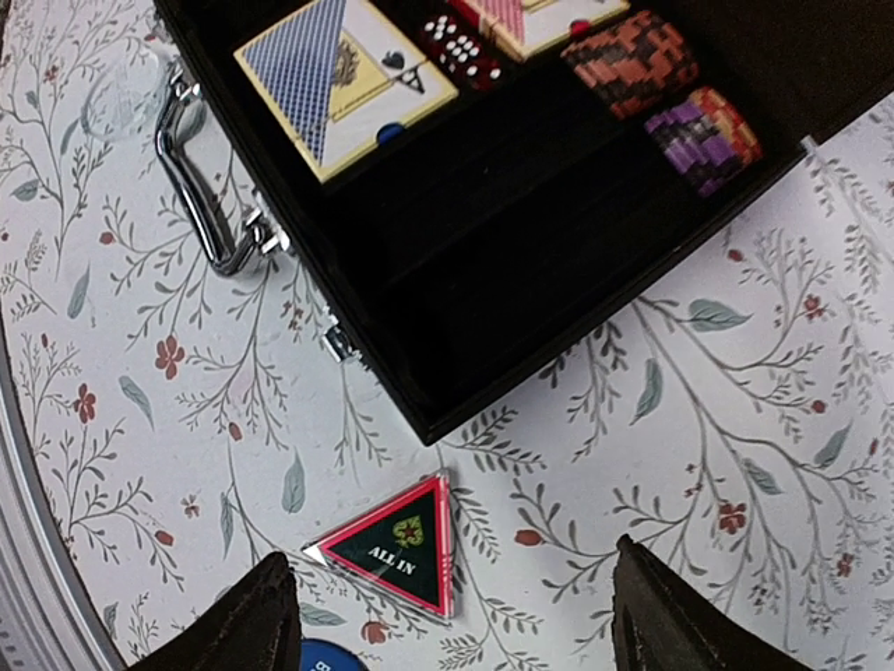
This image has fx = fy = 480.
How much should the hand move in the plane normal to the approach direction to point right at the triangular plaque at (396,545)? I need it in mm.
Move 22 millimetres left and 65 millimetres down.
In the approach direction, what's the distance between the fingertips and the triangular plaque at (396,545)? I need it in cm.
Estimated 6.2 centimetres.
